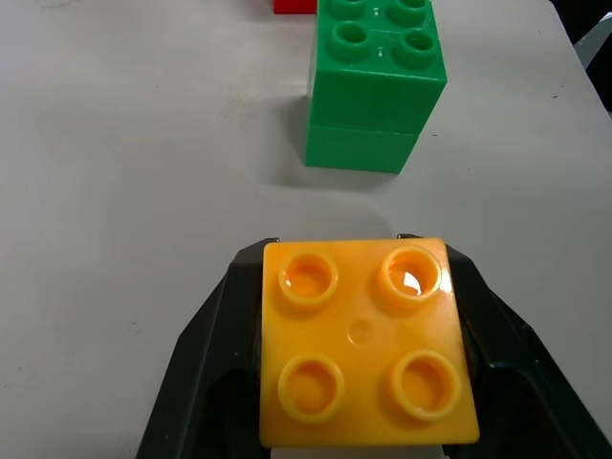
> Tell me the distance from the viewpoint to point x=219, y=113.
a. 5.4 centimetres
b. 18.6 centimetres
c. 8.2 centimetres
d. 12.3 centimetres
d.
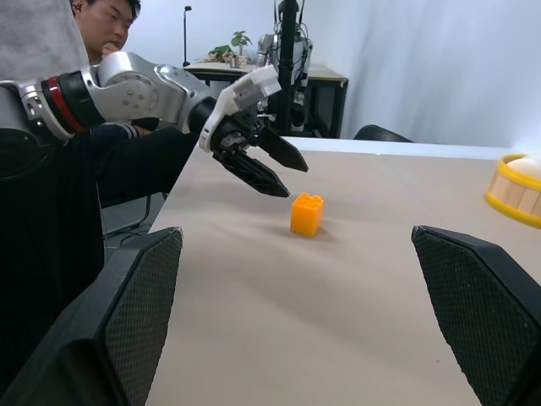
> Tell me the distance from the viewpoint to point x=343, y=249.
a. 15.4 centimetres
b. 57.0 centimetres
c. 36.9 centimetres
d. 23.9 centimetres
c.
